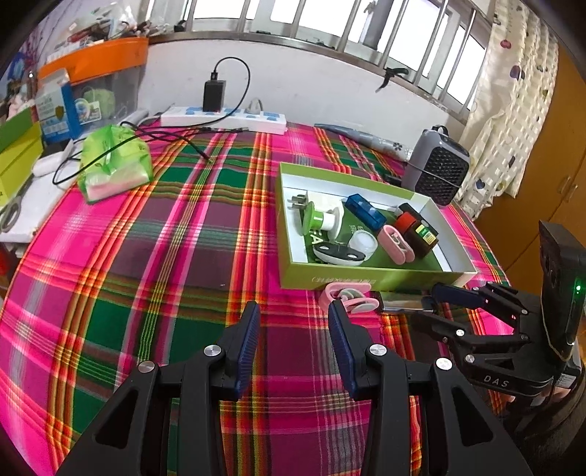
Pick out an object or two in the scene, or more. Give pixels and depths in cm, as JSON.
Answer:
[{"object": "green tissue pack", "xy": [114, 161], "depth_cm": 17.8}, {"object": "green box", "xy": [366, 280], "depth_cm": 17.9}, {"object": "silver flat bar", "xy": [401, 302], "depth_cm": 18.6}, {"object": "white power strip", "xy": [266, 124], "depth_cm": 38.1}]

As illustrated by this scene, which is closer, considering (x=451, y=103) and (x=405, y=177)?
(x=405, y=177)

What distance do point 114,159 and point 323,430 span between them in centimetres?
31.8

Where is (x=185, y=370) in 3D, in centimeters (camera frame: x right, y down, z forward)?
(-3.7, 4.2, 6.3)

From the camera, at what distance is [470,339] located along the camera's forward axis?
0.371 ft

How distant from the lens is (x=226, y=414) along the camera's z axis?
107 mm

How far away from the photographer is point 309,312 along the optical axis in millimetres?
171

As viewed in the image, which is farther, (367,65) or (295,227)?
(367,65)

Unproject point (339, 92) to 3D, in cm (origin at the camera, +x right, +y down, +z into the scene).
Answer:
(13.5, -44.8, 52.1)

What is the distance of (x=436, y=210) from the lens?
0.938 feet

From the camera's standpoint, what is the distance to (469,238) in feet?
1.098

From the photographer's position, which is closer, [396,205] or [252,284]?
[252,284]

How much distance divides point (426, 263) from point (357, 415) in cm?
19.7

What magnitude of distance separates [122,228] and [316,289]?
0.641ft

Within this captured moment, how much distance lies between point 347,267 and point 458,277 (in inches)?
6.11

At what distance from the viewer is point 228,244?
0.195 meters

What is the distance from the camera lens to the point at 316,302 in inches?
7.02

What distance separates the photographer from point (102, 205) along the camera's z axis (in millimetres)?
187
